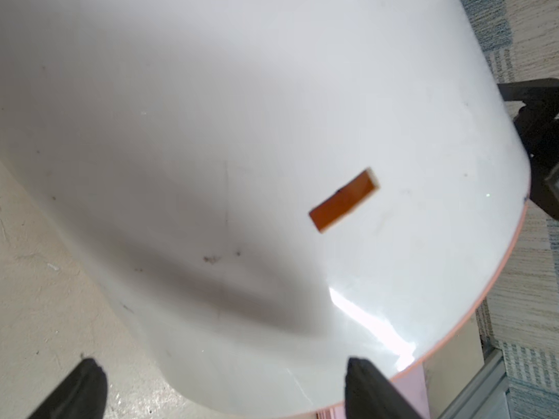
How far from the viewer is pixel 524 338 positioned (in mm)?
701

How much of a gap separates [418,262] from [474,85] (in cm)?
6.2

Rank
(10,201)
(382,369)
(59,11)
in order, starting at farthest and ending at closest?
(10,201) > (382,369) > (59,11)

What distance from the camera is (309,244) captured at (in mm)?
105

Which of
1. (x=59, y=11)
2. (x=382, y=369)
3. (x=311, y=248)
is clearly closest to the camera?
(x=59, y=11)

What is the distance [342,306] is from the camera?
0.376 ft

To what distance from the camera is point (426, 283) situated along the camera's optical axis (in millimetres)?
124

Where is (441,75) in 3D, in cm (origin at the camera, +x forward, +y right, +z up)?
(11.7, 5.1, 4.1)

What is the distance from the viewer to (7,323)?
0.228m

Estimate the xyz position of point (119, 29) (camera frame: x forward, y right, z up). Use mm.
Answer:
(78, -40, 42)

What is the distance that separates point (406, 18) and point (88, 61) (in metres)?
0.092

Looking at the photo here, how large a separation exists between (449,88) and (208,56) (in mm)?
81

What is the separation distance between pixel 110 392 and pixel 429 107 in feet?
0.971

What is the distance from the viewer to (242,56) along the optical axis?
0.282 ft

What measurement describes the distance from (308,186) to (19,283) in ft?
0.804

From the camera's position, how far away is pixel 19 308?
9.19 inches

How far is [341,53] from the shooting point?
0.096 metres

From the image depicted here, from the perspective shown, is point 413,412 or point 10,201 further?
point 10,201

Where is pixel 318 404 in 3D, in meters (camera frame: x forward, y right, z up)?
(0.131, 0.012, -0.064)

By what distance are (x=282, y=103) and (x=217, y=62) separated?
0.79 inches

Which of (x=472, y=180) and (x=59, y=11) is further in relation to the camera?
(x=472, y=180)

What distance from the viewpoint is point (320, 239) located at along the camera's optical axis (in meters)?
0.105

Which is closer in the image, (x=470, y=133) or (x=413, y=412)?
(x=413, y=412)
